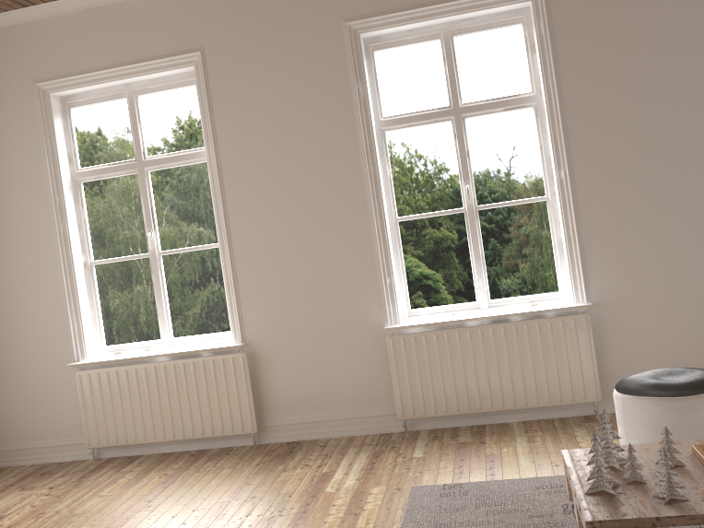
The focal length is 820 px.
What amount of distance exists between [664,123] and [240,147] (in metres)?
2.58

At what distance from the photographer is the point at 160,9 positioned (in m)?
5.28

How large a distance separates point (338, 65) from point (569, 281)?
1961 millimetres

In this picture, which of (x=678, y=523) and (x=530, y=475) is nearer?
(x=678, y=523)

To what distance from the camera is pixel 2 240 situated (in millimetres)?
5561

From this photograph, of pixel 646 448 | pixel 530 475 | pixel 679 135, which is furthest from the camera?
pixel 679 135

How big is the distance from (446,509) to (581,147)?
2.37 meters

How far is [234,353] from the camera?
527cm

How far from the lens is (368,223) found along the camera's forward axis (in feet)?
16.9

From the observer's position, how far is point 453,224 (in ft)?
17.3

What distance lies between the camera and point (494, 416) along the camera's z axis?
16.7 ft

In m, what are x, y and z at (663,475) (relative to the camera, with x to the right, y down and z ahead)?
(0.99, 0.67, 2.66)

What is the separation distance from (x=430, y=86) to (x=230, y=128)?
1.32m

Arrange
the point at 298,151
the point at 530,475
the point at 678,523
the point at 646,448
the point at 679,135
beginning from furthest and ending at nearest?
1. the point at 298,151
2. the point at 679,135
3. the point at 530,475
4. the point at 646,448
5. the point at 678,523

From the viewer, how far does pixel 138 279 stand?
564 centimetres

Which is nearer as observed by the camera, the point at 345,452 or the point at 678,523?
the point at 678,523

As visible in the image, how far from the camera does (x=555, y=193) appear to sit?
514cm

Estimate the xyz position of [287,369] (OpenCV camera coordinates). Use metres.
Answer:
(-0.42, 0.68, 5.30)

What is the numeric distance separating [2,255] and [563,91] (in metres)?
3.87

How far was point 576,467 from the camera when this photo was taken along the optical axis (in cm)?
310

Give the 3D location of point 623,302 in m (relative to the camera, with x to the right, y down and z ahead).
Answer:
(1.61, 0.23, 4.95)

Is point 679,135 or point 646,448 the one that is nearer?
point 646,448

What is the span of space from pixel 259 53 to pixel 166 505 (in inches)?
110
